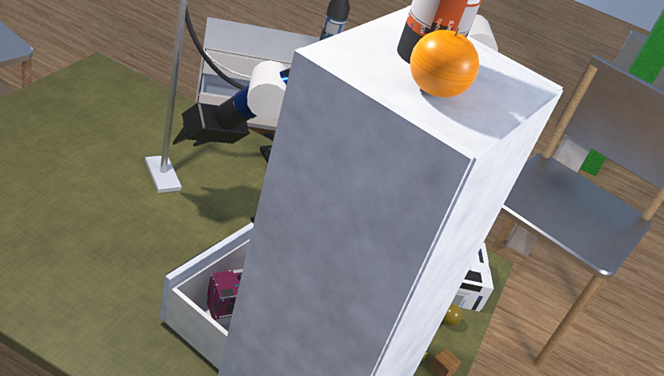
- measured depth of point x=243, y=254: 4.5 feet
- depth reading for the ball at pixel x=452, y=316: 4.7 feet
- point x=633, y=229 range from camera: 7.2 feet
